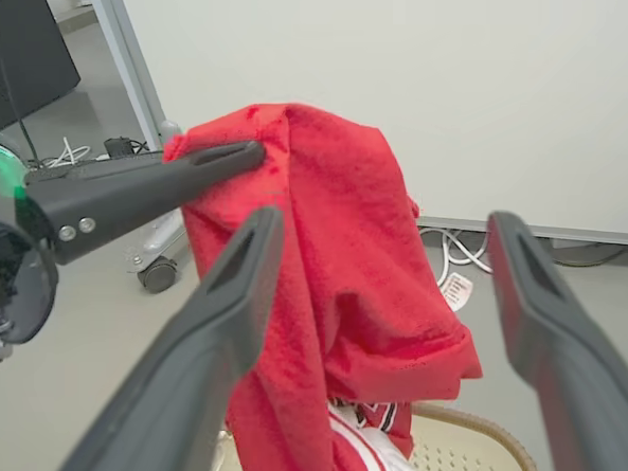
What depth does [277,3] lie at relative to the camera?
0.73 m

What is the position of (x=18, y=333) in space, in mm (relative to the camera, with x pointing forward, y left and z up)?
(165, 86, -28)

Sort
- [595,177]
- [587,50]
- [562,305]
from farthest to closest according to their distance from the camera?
[595,177]
[587,50]
[562,305]

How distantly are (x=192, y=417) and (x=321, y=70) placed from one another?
0.75 meters

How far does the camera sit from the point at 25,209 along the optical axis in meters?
0.16

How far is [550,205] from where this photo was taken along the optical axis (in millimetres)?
736

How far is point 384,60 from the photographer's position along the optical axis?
71.1 centimetres

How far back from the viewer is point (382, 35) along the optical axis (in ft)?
2.26

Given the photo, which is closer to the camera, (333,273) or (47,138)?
(333,273)

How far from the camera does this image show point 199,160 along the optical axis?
19.2 centimetres

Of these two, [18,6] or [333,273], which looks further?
[18,6]

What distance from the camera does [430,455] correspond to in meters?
0.50

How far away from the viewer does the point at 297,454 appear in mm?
211

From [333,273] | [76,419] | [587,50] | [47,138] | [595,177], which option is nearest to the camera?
[333,273]

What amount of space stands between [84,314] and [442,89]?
723mm

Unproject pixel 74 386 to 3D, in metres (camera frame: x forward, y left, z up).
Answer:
(0.836, 0.352, -0.223)

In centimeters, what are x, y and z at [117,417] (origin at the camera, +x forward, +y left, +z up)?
(6.9, 2.4, -2.2)

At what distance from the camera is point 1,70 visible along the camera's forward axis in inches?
70.51

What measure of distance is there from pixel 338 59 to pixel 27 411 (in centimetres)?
67.9

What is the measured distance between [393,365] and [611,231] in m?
0.63

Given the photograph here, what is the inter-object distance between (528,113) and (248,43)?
43.1 centimetres

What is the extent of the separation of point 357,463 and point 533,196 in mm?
612

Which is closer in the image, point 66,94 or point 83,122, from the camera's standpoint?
point 83,122
